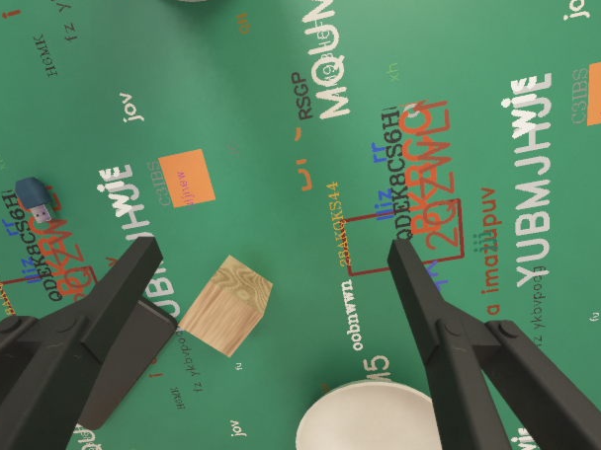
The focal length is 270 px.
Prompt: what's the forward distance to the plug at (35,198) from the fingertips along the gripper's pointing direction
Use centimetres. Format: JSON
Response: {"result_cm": 8.1}

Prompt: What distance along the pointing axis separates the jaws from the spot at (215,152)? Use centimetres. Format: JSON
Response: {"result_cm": 9.7}

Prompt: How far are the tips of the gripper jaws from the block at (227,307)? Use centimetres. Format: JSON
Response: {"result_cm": 8.5}

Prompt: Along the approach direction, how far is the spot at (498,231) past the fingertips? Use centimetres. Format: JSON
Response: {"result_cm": 6.9}

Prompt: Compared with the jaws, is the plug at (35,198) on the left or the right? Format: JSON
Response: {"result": "left"}

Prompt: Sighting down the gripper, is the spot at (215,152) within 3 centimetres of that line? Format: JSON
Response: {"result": false}

